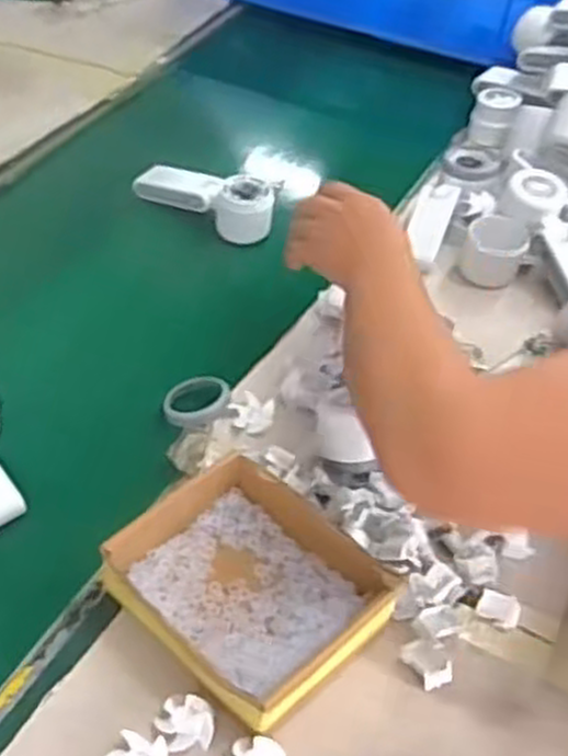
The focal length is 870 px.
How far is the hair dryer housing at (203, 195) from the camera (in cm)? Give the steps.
Edges: (132, 189), (274, 208)
Physical size ~ 15.9 cm
Size in pixels = sqrt((274 - 132)**2 + (208 - 189)**2) = 143 px
Depth = focal length * physical size / size in pixels = 870 * 15.9 / 143 = 96.7 cm
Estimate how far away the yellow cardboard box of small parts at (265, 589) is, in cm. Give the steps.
Edges: (162, 496), (336, 672)
Physical size ~ 17.3 cm
Size in pixels = sqrt((336 - 162)**2 + (672 - 496)**2) = 247 px
Depth = focal length * physical size / size in pixels = 870 * 17.3 / 247 = 60.9 cm
